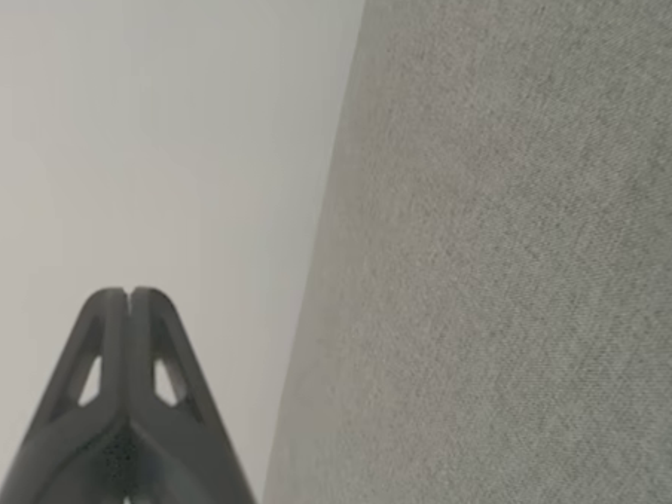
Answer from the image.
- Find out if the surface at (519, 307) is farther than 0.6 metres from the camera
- No
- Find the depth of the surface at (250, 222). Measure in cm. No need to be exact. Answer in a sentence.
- From the lens, the surface at (250, 222) is about 59 centimetres away.
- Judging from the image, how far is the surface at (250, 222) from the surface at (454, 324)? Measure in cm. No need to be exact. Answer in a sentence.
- The real-world distance between the surface at (250, 222) and the surface at (454, 324) is approximately 34 centimetres.
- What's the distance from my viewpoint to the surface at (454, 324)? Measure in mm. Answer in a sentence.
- The estimated depth of the surface at (454, 324) from the camera is 271 millimetres.
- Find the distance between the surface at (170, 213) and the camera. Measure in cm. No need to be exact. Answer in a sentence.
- The surface at (170, 213) is at a depth of 56 centimetres.
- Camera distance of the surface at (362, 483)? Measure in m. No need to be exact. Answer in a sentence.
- The surface at (362, 483) is at a depth of 0.36 metres.
